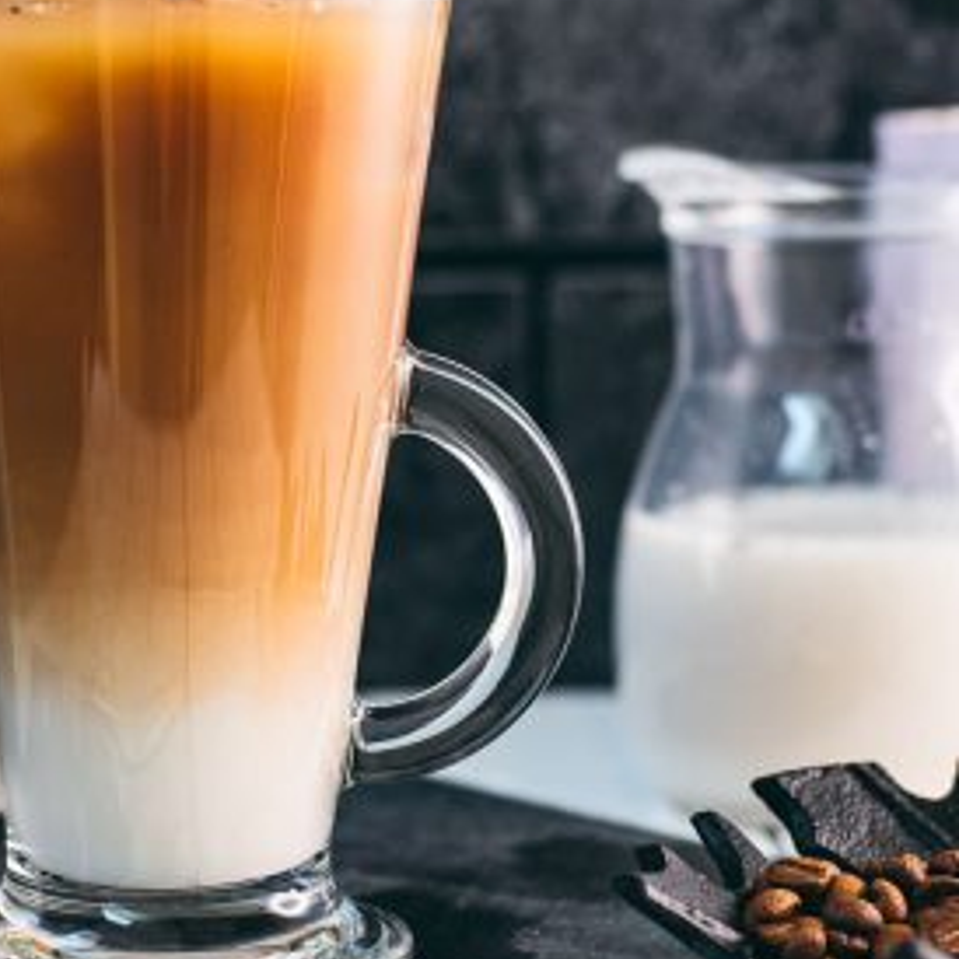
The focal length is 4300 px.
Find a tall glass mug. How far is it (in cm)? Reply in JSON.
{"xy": [197, 439], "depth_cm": 59.6}
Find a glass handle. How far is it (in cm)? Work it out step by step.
Position in the image: (523, 593)
Edge pixels: (456, 761), (505, 397)
Span in the image = sqrt((505 - 456)^2 + (761 - 397)^2) = 367 px
Physical span: about 5.4 cm
Distance from the camera = focal length * physical span / span in the image = 4300 * 5.4 / 367 = 63.3 cm
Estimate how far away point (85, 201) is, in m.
0.587
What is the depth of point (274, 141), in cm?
58.7
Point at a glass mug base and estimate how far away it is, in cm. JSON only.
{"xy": [169, 950], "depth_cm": 59.7}
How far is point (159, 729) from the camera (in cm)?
60.4
